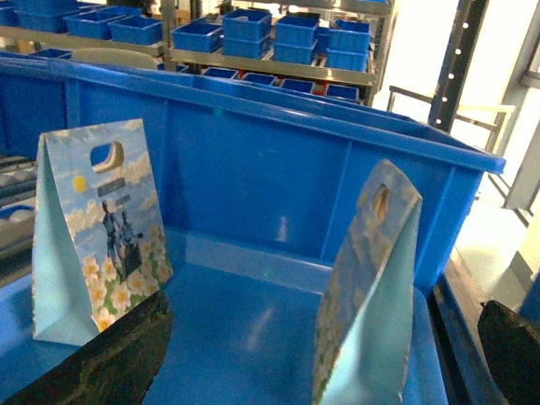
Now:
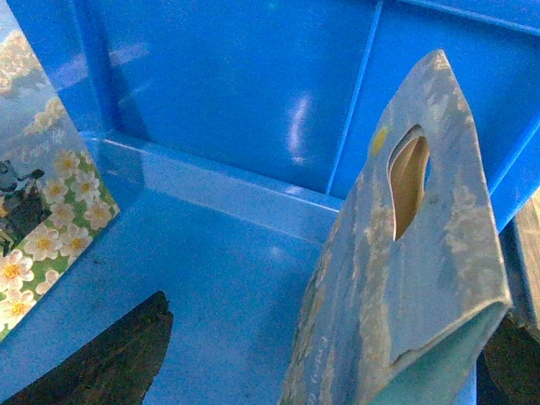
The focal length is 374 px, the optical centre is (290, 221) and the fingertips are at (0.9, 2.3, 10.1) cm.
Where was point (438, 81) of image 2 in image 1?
[388, 168]
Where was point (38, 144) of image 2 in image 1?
[144, 217]
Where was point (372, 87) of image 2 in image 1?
[348, 190]
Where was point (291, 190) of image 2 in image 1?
[296, 257]
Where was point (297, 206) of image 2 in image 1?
[301, 266]
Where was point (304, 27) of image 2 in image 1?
[301, 158]
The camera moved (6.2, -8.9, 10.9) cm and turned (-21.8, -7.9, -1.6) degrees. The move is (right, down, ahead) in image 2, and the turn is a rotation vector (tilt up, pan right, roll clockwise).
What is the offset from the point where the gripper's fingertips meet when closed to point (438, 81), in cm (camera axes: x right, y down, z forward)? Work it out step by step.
In image 1: (388, 168)
Lens distortion: small
With the camera's turn undone = (388, 168) rotated by (21.8, 7.9, 1.6) degrees = (469, 3)
Shift in y = 3 - 81 = -78 px
Pixels from centre = 3 - 221 = -218 px
Depth = (focal length * move down - pixels from centre * move ahead) / shift = (374 * (-8.9) - (-218) * 10.9) / (-78) = (-3328.6 - (-2376.2)) / (-78) = -952.4 / (-78) = 12.2 cm
Right of the camera = (x - centre x) * depth / focal length = (438 - 290) * 12.2 / 374 = 4.8 cm
Down from the camera = (y - centre y) * depth / focal length = (81 - 221) * 12.2 / 374 = -4.6 cm
Offset = (right, down, depth) - fingertips = (4.8, -4.6, 12.2) - (0.9, 2.3, 10.1) = (3.9, -6.9, 2.1) cm
Between the fingers? no
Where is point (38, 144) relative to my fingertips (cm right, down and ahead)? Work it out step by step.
In image 1: (144, 217)
Lens distortion: small
With the camera's turn undone = (144, 217) rotated by (21.8, 7.9, 1.6) degrees = (194, 67)
Shift in x = 194 - 38 = 156 px
Pixels from centre = 194 - 290 = -96 px
Depth = (focal length * move right - pixels from centre * move ahead) / shift = (374 * 6.2 - (-96) * 10.9) / 156 = (2318.8 - (-1046.4)) / 156 = 3365.2 / 156 = 21.6 cm
Right of the camera ~ -14.7 cm
Down from the camera ~ -4.5 cm
Offset = (right, down, depth) - fingertips = (-14.7, -4.5, 21.6) - (0.9, 2.3, 10.1) = (-15.6, -6.8, 11.5) cm
Between the fingers? no
